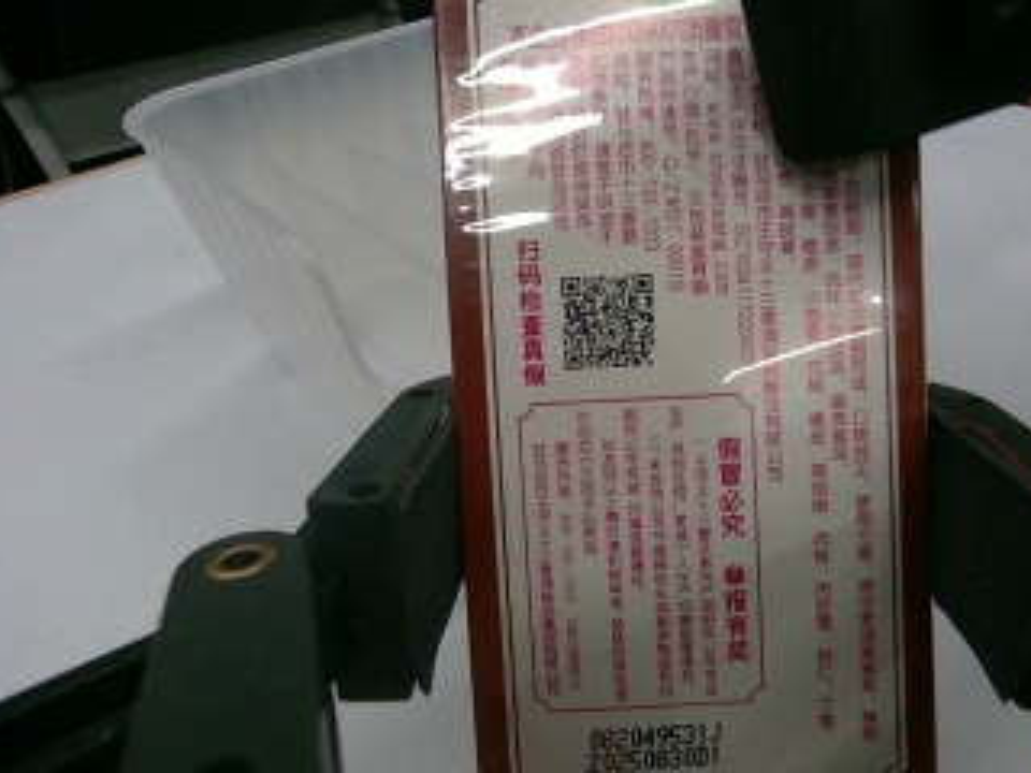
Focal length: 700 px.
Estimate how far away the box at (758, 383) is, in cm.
7.7
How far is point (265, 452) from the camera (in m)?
0.235
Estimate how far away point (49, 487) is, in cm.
22.6
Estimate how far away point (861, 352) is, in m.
0.076
